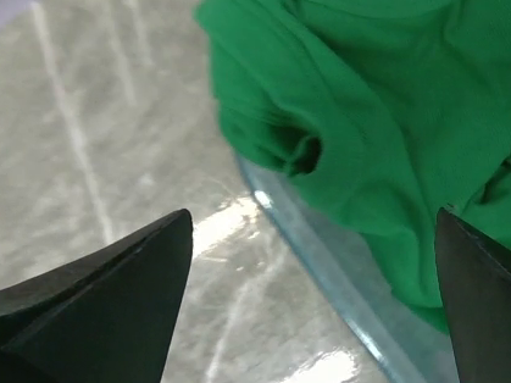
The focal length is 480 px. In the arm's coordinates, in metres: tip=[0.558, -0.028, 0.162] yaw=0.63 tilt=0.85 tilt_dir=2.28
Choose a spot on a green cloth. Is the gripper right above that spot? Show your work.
Green cloth: at (420, 56)
Where the gripper would land: (324, 207)
Offset right in the image ~ 0.040 m
Offset up in the image ~ 0.067 m
Image right, in the arm's axes = (cos(yaw), sin(yaw)) = (cos(0.63), sin(0.63)) = (0.808, 0.589)
Image up, in the arm's axes = (-sin(yaw), cos(yaw)) = (-0.589, 0.808)
Move = offset right * image right + offset up * image up = 0.040 * (0.808, 0.589) + 0.067 * (-0.589, 0.808) = (-0.007, 0.078) m
New position = tip + move = (0.558, -0.028) + (-0.007, 0.078) = (0.551, 0.050) m
Distance to move = sqrt((-0.007)**2 + 0.078**2) = 0.078 m
Lined up (within 0.02 m)? 0.078 >= 0.02, so no
